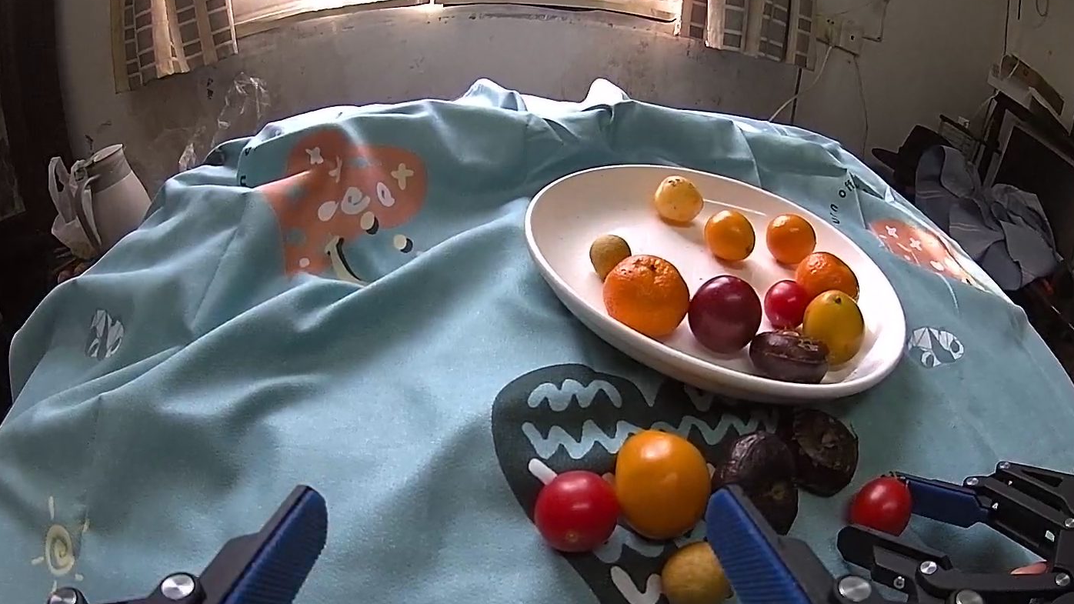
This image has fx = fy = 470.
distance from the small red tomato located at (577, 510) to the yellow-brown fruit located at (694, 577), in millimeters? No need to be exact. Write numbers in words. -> Forty-seven millimetres
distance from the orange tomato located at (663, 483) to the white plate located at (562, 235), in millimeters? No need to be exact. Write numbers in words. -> One hundred eighty-eight millimetres
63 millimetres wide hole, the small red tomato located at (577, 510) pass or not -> Yes
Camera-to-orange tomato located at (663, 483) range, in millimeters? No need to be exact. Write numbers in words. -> One hundred fifty-four millimetres
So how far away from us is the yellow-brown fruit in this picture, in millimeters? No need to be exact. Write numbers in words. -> One hundred thirty-six millimetres
